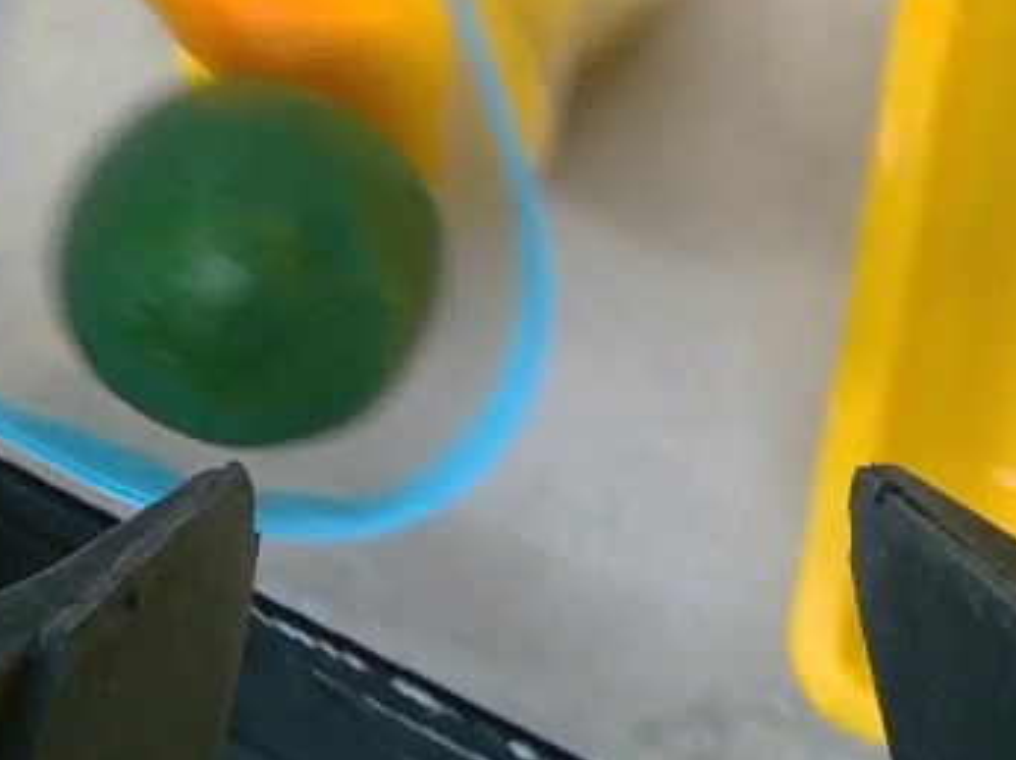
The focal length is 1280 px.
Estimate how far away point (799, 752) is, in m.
0.327
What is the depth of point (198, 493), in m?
0.134
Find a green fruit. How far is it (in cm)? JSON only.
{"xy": [254, 222], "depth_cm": 19.7}
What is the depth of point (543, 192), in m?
0.351
